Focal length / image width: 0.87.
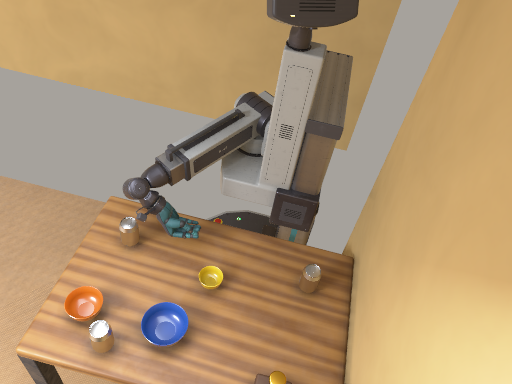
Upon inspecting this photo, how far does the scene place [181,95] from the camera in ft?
10.619

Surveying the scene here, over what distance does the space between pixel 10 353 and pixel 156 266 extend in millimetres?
1093

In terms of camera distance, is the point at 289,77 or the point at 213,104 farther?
the point at 213,104

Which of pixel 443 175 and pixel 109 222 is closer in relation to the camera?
pixel 443 175

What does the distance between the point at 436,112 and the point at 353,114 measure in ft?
6.713

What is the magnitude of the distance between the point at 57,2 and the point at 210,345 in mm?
2623

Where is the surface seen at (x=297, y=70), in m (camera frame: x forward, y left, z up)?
(1.197, -0.111, 0.325)

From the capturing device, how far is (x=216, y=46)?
289.8 centimetres

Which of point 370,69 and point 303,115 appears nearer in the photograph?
point 303,115

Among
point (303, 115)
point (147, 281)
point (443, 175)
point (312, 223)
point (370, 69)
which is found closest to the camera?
point (443, 175)

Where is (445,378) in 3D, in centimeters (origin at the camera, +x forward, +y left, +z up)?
(66.2, -28.1, -27.6)

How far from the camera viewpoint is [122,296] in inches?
53.01

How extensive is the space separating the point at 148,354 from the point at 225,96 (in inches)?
87.69

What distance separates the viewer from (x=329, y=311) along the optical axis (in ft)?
4.593

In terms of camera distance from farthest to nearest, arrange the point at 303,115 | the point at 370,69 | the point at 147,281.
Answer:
the point at 370,69
the point at 147,281
the point at 303,115

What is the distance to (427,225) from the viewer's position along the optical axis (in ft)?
2.966

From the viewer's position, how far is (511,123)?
654 mm

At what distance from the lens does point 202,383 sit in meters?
1.205

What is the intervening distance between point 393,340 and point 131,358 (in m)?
0.708

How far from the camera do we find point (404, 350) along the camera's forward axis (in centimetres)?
85.8

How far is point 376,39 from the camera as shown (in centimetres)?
263.8

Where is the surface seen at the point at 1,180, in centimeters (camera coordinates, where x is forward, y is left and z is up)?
(267.6, 152.4, 6.9)

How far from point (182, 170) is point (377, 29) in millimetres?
1752
